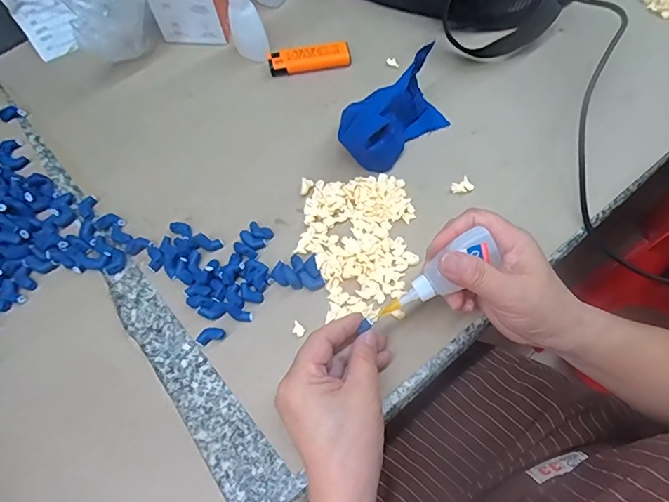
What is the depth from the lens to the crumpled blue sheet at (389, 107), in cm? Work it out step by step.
Opposite edges: (339, 121), (433, 46)
Real span across the view ~ 10.6 cm
Span in the image = sqrt((433 - 339)**2 + (121 - 46)**2) = 120 px
Focal length ~ 440 px
Distance from the camera = focal length * real span / span in the image = 440 * 10.6 / 120 = 38.9 cm
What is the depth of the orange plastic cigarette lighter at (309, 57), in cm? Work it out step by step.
Opposite edges: (268, 65), (350, 53)
Real span across the view ~ 8.2 cm
Span in the image = sqrt((350 - 268)**2 + (65 - 53)**2) = 83 px
Distance from the camera = focal length * real span / span in the image = 440 * 8.2 / 83 = 43.5 cm
